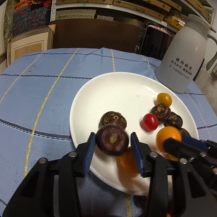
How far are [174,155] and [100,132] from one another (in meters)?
0.091

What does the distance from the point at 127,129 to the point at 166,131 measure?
0.247ft

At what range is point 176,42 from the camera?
0.738 feet

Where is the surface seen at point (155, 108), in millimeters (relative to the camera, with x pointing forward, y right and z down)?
(191, 94, 1)

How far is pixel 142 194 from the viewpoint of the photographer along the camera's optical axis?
3.21 inches

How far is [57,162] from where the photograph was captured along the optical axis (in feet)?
0.235

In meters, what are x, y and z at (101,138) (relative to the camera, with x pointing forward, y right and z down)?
(0.111, -0.008, 0.034)

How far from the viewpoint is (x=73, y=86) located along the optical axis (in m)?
0.232

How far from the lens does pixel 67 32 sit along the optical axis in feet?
2.335

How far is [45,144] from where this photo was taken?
0.135 metres

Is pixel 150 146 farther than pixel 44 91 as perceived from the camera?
No

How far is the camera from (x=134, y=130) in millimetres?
175

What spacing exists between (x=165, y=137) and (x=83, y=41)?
1.021 metres

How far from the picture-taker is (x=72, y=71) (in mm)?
273

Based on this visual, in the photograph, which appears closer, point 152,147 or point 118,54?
point 152,147

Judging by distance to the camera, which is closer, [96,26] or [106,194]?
[106,194]

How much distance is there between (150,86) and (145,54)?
90.3 cm
